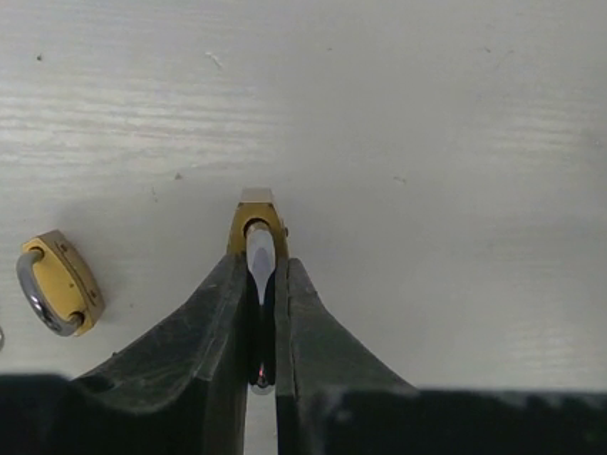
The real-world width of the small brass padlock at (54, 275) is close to 2.4 cm.
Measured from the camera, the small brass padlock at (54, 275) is 20.9 cm away.
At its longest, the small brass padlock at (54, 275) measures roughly 3.6 cm.
